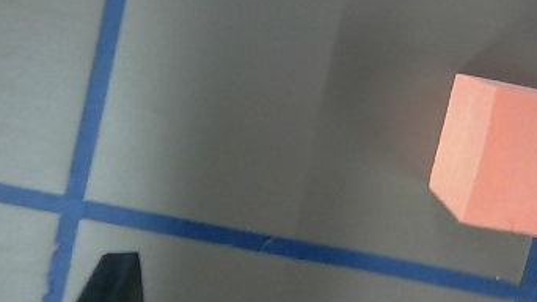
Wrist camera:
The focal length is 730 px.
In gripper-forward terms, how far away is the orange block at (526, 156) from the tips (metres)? About 0.165m.
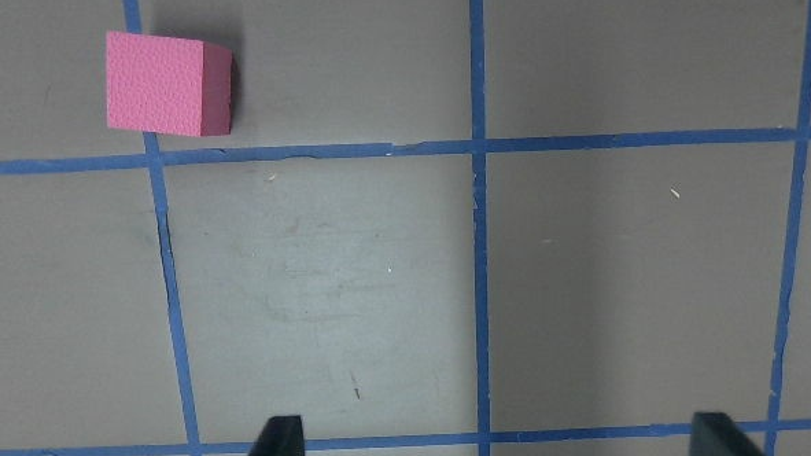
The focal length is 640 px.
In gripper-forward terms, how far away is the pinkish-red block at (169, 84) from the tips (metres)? About 0.268m.
